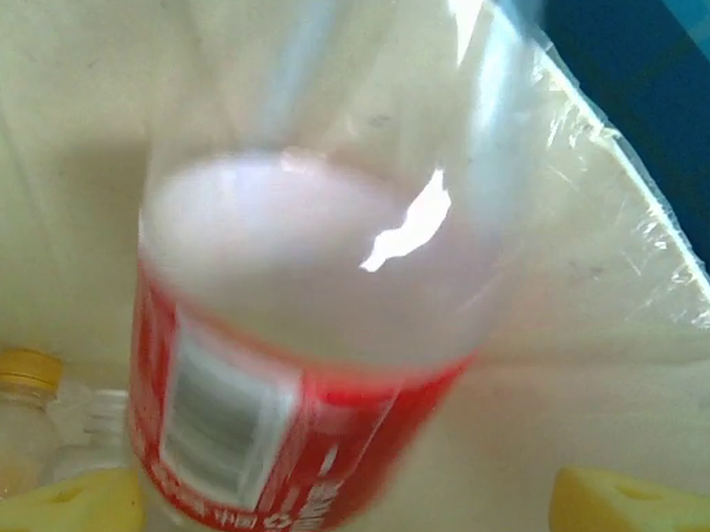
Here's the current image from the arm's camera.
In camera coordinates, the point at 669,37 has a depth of 0.158 metres.
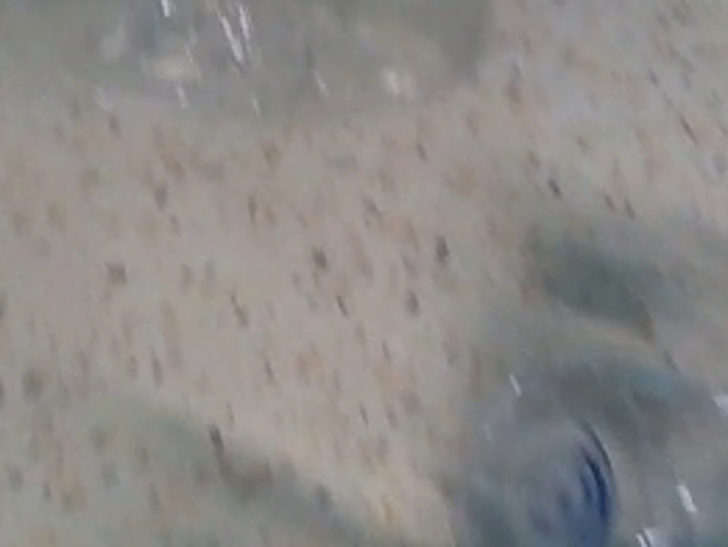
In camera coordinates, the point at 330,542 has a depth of 0.213 metres.
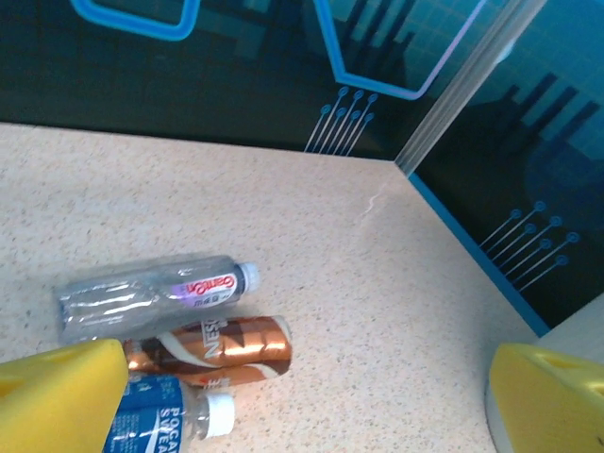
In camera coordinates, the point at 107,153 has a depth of 0.474 metres.
